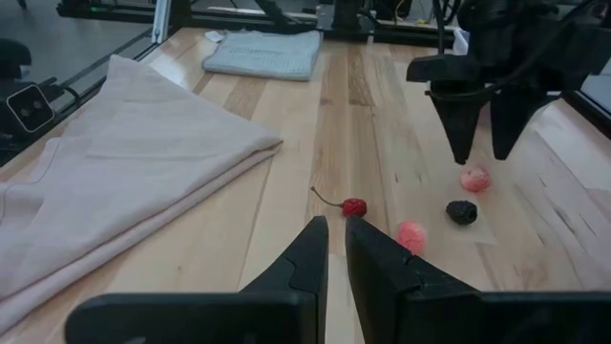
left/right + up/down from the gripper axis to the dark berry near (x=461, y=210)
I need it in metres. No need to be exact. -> It's 0.13 metres right and 0.07 metres down.
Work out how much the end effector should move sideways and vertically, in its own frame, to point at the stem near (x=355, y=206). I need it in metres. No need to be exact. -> The gripper should go 0.03 metres right and 0.07 metres down.
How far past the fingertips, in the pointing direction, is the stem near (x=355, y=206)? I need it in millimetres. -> About 158 millimetres along the axis.
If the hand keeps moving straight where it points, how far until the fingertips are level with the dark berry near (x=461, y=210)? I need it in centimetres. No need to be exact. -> Approximately 16 centimetres.
